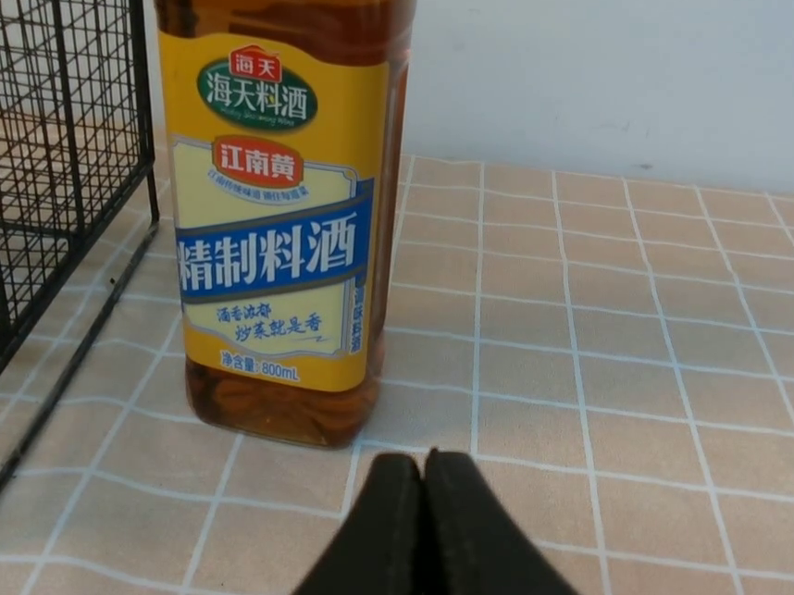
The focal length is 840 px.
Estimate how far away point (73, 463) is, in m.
0.333
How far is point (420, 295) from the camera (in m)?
0.450
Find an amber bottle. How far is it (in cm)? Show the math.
Location: (279, 226)
Opposite edges: (172, 198), (395, 198)
Size in pixels = 395 - 172 = 223 px
Actual size ≈ 8.1 cm
Depth = focal length · actual size / size in pixels = 840 · 8.1 / 223 = 30.5 cm
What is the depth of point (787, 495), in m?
0.348
